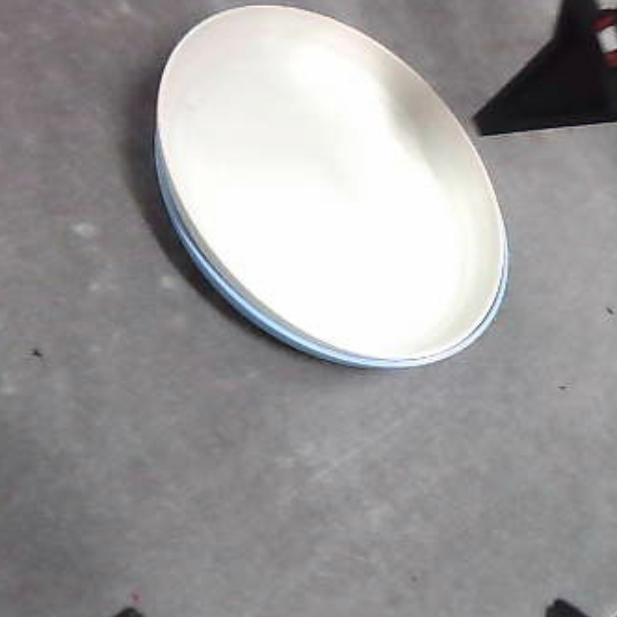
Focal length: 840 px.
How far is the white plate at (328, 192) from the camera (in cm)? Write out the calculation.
True size ~ 20.6 cm
Edge pixels: (179, 43), (473, 338)
Apparent size = sqrt((473 - 179)**2 + (338 - 43)**2) = 416 px
Distance = focal length * true size / apparent size = 840 * 20.6 / 416 = 41.6 cm
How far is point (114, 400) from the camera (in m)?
0.357
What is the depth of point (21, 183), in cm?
38.0
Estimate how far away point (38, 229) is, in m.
0.374
